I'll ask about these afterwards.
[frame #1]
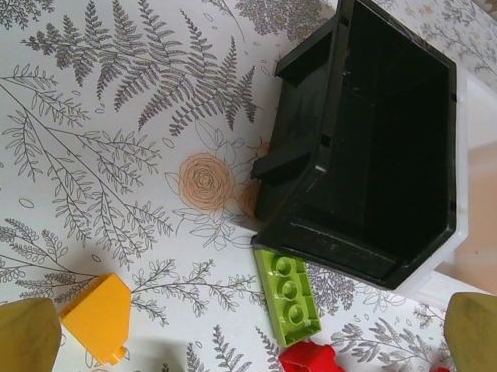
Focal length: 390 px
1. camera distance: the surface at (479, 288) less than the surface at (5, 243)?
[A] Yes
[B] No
[B] No
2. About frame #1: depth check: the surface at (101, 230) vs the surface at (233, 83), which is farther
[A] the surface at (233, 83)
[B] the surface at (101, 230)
[A] the surface at (233, 83)
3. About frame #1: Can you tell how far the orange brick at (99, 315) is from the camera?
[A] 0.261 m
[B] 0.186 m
[B] 0.186 m
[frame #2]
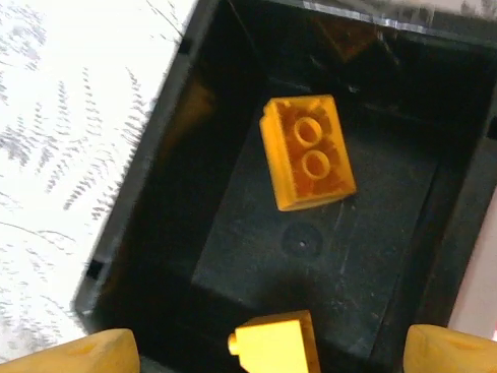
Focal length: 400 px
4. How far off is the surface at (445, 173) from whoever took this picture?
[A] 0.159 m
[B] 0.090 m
[A] 0.159 m
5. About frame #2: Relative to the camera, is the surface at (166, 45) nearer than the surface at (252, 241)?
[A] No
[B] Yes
[A] No
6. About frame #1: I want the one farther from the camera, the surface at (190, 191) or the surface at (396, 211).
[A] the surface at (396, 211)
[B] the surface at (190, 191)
[A] the surface at (396, 211)
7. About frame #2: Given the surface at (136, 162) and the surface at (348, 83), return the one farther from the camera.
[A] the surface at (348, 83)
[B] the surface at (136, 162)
[A] the surface at (348, 83)
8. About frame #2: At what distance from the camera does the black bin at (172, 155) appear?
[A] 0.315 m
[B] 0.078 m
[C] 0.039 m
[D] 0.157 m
[D] 0.157 m
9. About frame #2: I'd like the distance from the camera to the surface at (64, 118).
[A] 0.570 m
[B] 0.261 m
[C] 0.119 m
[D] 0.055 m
[B] 0.261 m
